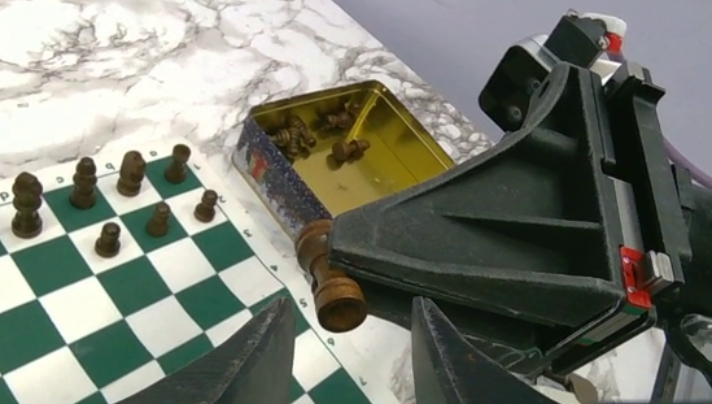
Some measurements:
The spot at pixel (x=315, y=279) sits 158 millimeters from the camera.
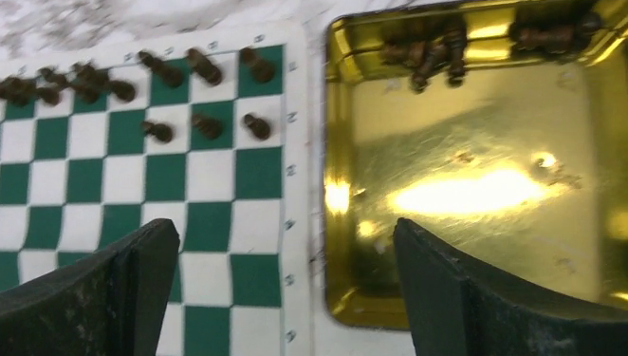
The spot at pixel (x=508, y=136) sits 254 millimeters from the camera.
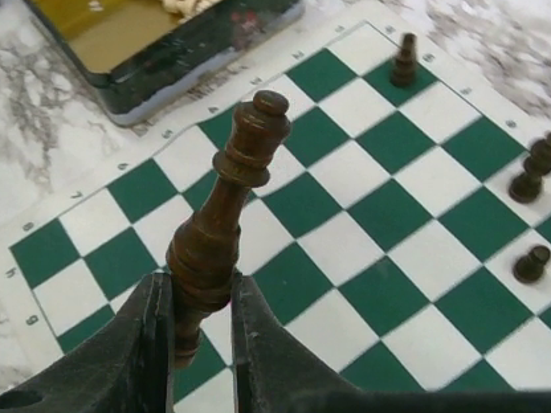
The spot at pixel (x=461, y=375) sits 302 millimeters from the camera.
